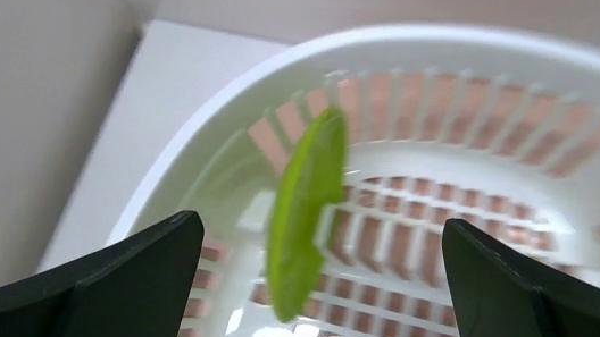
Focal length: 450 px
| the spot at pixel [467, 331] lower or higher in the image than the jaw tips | Lower |
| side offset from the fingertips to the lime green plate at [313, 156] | Left by 0.009 m |
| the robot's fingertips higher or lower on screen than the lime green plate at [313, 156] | Lower |
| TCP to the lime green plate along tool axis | 0.097 m |
